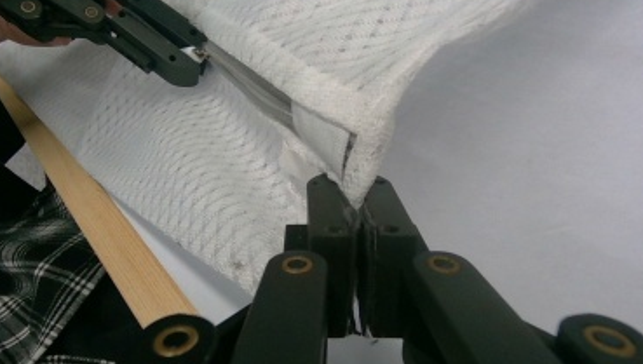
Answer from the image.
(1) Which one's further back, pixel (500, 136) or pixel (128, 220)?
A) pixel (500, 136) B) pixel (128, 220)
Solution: B
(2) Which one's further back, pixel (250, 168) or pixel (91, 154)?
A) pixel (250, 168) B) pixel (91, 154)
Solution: B
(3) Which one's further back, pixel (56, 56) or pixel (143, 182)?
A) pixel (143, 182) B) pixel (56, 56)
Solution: B
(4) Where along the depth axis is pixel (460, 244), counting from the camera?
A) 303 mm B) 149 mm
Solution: B
